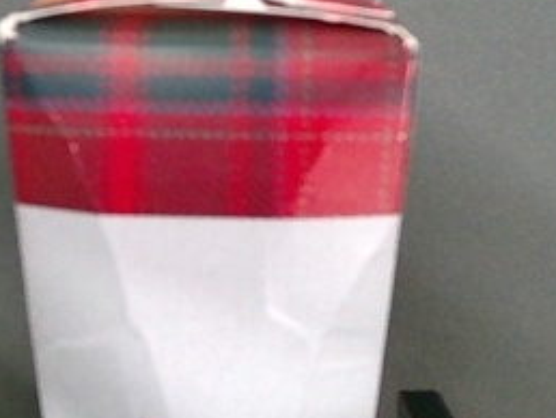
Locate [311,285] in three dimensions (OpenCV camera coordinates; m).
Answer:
(0.003, 0.008, 0.090)

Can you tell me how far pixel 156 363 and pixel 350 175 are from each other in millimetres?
29

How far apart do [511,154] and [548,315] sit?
0.041 m

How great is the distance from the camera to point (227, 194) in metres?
0.085

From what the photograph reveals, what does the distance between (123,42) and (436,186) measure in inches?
4.73

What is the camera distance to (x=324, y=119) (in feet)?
0.276

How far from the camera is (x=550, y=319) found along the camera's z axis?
0.203m

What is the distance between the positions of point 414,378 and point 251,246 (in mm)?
130

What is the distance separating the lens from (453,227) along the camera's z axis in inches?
7.64

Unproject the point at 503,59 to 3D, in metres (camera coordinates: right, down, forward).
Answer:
(0.048, -0.032, 0.182)

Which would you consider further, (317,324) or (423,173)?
(423,173)

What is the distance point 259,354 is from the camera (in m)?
0.092

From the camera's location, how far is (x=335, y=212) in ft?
0.286

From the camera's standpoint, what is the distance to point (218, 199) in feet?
0.280

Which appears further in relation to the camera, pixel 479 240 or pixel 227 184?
pixel 479 240

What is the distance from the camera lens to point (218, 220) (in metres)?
0.086

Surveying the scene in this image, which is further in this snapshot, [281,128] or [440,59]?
[440,59]

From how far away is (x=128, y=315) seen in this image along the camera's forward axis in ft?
0.295

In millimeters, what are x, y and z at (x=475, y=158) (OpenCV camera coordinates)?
(43, -11, 189)

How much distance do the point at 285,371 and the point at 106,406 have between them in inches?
0.82
